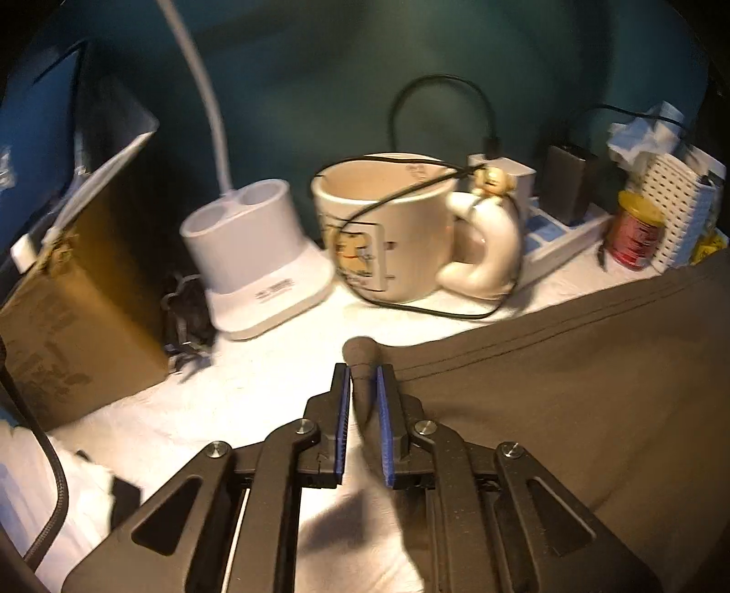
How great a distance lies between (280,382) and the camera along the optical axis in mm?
163

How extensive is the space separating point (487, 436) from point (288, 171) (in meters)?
0.227

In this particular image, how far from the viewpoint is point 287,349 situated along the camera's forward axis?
7.10 inches

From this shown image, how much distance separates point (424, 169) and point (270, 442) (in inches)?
7.46

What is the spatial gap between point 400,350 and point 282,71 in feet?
0.646

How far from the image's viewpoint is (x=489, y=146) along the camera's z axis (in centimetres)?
16.4

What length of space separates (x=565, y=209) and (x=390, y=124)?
166mm

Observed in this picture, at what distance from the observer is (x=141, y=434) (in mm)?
135

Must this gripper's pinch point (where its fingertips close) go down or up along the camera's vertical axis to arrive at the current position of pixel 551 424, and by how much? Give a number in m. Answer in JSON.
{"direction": "down", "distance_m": 0.024}

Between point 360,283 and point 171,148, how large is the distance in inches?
7.29

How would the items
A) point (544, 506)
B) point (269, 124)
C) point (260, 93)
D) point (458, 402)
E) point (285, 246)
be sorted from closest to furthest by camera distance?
point (544, 506) < point (458, 402) < point (260, 93) < point (269, 124) < point (285, 246)

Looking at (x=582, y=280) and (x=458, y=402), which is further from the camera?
(x=582, y=280)

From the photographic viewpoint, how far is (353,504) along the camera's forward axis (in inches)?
4.33

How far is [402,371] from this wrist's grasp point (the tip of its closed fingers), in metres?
0.023

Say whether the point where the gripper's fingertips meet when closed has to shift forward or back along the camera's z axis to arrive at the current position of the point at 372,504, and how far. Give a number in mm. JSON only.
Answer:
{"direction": "back", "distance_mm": 22}

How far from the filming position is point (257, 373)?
0.168 metres

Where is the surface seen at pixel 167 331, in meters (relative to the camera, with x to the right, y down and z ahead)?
(-0.151, 0.023, 0.178)

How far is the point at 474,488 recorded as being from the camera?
0.161 ft

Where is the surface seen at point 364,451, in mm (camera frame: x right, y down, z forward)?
(1, 75, 127)

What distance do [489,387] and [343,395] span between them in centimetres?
7.7

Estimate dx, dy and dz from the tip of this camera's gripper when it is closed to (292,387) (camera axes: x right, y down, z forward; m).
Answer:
(-0.042, 0.017, 0.029)

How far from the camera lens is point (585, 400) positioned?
0.344 ft

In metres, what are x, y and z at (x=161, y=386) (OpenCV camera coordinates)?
(-0.149, 0.062, 0.163)

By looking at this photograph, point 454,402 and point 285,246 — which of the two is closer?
point 454,402

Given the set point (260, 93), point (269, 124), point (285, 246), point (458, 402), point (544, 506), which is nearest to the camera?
point (544, 506)

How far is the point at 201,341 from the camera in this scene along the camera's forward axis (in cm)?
16.9

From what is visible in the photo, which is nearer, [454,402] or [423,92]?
[454,402]
